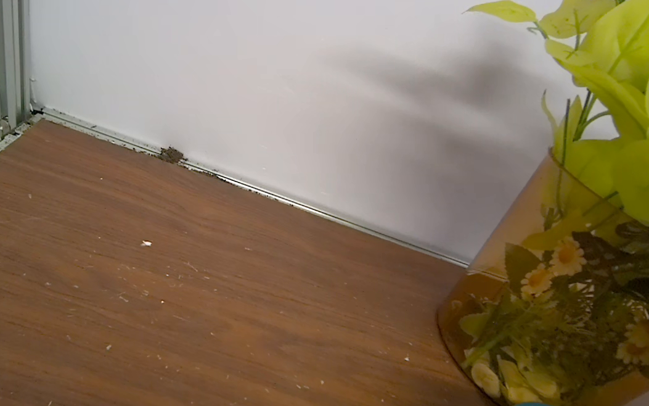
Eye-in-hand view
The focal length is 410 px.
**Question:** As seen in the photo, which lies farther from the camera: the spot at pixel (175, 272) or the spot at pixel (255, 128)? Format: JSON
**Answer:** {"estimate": "spot at pixel (255, 128)"}

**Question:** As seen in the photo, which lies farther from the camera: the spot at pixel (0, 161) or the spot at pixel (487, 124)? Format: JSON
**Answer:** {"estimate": "spot at pixel (487, 124)"}

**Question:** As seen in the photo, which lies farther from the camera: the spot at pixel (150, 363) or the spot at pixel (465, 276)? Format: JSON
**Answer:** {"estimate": "spot at pixel (465, 276)"}

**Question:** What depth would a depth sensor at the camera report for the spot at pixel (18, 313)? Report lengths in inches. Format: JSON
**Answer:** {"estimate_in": 9.1}

